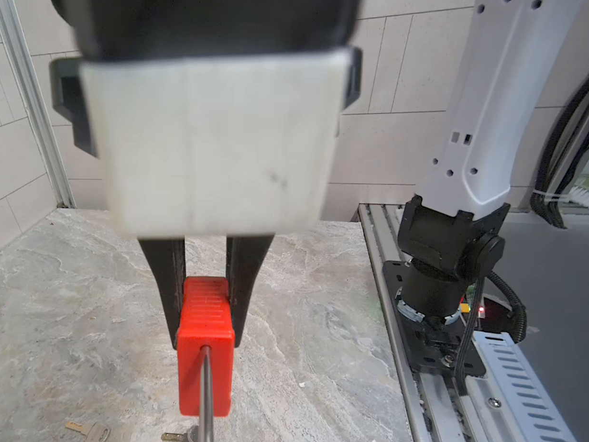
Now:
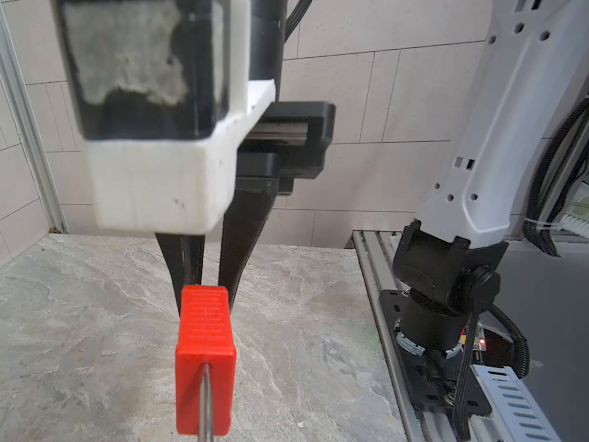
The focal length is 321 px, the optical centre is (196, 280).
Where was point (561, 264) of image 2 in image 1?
[567, 235]
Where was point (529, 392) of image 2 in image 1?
[524, 356]
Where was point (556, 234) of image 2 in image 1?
[564, 206]
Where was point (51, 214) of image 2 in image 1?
[59, 189]
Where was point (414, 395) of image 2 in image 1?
[412, 359]
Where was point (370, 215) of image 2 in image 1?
[375, 188]
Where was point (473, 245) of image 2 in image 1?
[476, 217]
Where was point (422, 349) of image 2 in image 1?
[422, 316]
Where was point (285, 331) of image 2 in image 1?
[289, 300]
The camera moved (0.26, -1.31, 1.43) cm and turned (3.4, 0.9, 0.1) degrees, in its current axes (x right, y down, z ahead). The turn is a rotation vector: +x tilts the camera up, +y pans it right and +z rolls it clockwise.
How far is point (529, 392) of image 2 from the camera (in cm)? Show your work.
In image 1: (524, 356)
Lens distortion: small, but non-square pixels can throw off triangulation
Depth ≈ 34.6 cm
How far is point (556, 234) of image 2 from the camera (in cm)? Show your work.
In image 1: (564, 206)
Lens distortion: small
Corrected for the turn = (564, 206) rotated by (-3.4, -0.9, -0.1) degrees = (548, 226)
Disparity in x = 548 - 556 = -8 px, too small to triangulate
Depth ≈ 58.8 cm
